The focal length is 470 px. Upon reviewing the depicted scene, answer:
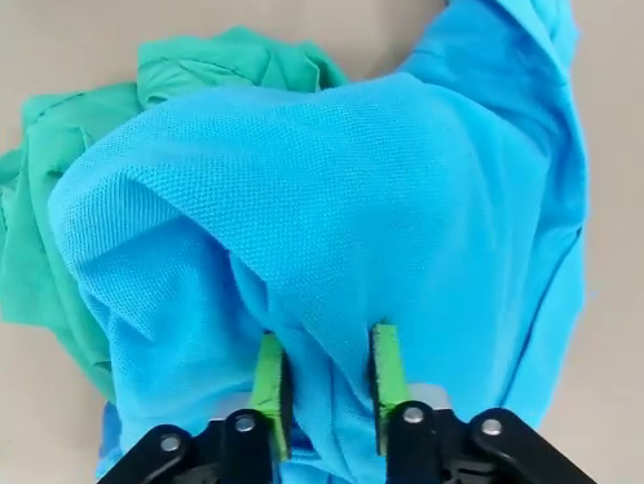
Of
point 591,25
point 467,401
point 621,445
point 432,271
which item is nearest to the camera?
point 432,271

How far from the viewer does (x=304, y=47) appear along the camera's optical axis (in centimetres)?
22.3

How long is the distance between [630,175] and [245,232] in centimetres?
24.1

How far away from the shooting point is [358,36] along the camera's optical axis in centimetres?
23.7

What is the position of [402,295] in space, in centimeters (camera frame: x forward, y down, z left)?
(14.4, 1.7, -2.5)

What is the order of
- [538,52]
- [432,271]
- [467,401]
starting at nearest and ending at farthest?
[432,271] → [467,401] → [538,52]

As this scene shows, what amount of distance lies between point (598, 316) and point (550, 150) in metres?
0.12

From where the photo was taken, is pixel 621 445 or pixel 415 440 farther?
pixel 621 445

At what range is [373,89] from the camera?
0.15 metres

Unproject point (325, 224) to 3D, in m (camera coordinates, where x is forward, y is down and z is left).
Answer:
(0.128, -0.005, -0.001)

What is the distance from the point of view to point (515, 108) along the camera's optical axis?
0.670 feet

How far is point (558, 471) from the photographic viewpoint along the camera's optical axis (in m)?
0.08

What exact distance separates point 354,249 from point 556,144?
137 mm

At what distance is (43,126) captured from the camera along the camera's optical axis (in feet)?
0.48

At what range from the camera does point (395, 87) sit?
15.4cm

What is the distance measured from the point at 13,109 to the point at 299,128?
0.24 meters

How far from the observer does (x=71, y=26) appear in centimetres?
24.2

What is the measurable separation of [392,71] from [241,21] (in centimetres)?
8.8

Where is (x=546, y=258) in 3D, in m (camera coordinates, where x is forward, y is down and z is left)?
(0.223, 0.008, -0.115)

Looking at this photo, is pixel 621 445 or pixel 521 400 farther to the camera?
pixel 621 445

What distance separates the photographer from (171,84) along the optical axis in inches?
6.82

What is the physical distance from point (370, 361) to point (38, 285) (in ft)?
0.41

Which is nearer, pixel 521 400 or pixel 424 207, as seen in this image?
pixel 424 207
